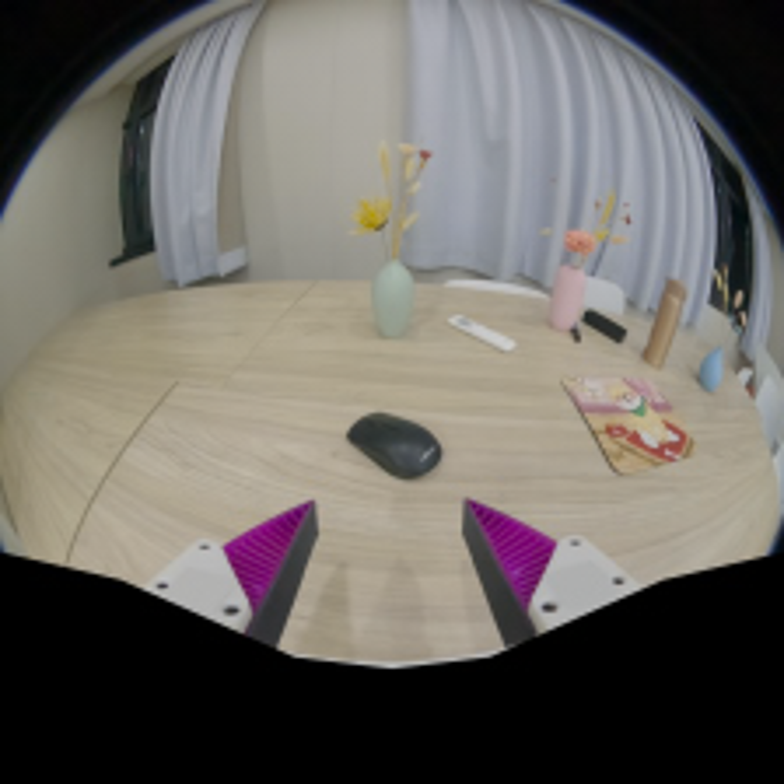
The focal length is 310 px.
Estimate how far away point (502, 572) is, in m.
0.087
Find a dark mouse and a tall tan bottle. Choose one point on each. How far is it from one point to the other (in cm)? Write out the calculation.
Dark mouse: at (400, 446), depth: about 30.5 cm
Tall tan bottle: at (652, 355), depth: about 50.0 cm
Gap in the image plane: about 60.2 cm
Depth gap = 50.0 - 30.5 = 19.5 cm
Distance = sqrt(gap in the image plane^2 + depth gap^2) = sqrt(60.2^2 + 19.5^2) = 63.3 cm
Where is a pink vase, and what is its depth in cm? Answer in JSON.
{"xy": [568, 299], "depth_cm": 54.5}
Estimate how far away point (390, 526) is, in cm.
26.3
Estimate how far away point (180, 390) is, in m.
0.409
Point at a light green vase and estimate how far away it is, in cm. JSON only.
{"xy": [393, 288], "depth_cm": 46.6}
